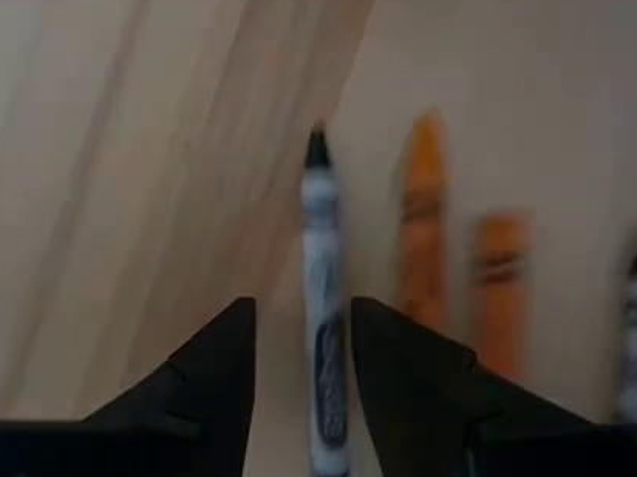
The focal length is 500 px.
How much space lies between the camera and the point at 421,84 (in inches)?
4.61

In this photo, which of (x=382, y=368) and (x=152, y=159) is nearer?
(x=382, y=368)

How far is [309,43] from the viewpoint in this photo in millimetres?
114

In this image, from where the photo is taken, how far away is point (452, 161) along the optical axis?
118 mm

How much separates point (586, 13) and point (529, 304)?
0.224 ft

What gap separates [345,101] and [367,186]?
0.02m

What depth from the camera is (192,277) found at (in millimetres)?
114

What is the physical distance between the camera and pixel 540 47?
11.9cm

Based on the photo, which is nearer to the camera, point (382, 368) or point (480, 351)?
point (382, 368)

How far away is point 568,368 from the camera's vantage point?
122 mm

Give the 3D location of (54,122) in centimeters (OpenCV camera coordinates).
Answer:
(-6.1, -2.7, 11.0)

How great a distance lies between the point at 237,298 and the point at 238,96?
4.6 centimetres

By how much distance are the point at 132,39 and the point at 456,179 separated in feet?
0.27

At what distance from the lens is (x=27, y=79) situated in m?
0.11

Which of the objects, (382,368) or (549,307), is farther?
(549,307)

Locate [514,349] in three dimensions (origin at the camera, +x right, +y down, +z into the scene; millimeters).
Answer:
(45, 26, 121)

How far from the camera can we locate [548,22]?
119 millimetres

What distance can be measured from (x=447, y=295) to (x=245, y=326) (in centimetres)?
5.3

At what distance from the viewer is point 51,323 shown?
111 millimetres

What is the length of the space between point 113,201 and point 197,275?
0.03 m

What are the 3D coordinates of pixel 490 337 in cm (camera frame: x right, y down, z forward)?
(3.9, 2.3, 12.0)
